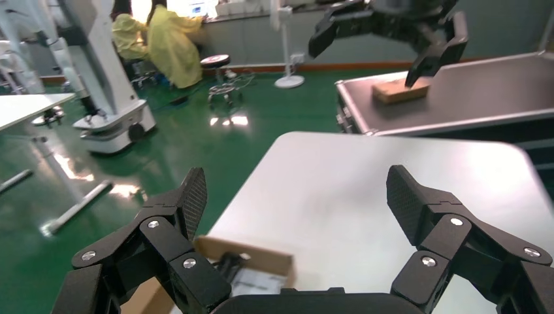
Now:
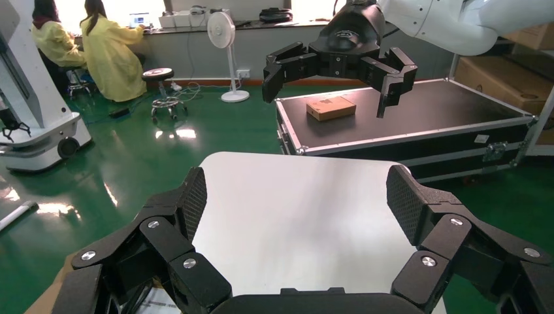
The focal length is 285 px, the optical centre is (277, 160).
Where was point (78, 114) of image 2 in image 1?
[143, 102]
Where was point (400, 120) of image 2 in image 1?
[483, 102]
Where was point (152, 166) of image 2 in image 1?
[211, 151]
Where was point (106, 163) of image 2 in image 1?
[168, 148]
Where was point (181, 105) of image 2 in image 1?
[236, 92]
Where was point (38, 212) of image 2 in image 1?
[111, 192]
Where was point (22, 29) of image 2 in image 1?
[99, 22]
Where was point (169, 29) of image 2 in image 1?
[224, 17]
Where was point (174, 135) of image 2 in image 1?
[229, 121]
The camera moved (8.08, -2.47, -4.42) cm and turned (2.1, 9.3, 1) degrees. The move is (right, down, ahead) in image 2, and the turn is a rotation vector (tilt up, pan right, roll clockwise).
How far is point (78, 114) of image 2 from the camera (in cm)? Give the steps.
Match in image 1: (143, 102)
Lens distortion: small
Without the rotation = (143, 102) rotated by (-2.1, -9.3, -1) degrees = (81, 111)
Shift in x = 81 − 78 = 3 px, too small to triangulate
Depth by eye ≈ 239.6 cm
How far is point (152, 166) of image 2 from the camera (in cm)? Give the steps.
Match in image 1: (211, 151)
Lens distortion: small
Without the rotation = (211, 151) rotated by (-2.1, -9.3, -1) degrees = (160, 163)
Shift in x = 160 − 152 = 8 px, too small to triangulate
Depth by eye ≈ 218.5 cm
